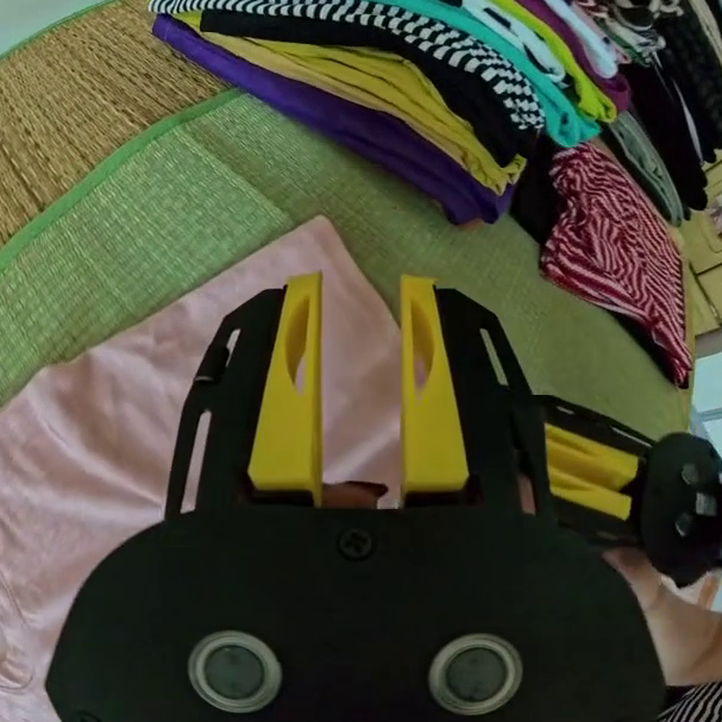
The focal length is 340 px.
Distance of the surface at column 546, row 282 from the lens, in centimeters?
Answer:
Its depth is about 36.3 centimeters.
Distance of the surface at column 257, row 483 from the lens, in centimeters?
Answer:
Its depth is about 6.8 centimeters.
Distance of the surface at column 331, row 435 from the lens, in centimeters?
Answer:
Its depth is about 26.0 centimeters.
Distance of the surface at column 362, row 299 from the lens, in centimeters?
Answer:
Its depth is about 27.8 centimeters.
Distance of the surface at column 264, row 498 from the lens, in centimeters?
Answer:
Its depth is about 6.8 centimeters.
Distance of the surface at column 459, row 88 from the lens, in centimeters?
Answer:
Its depth is about 18.1 centimeters.
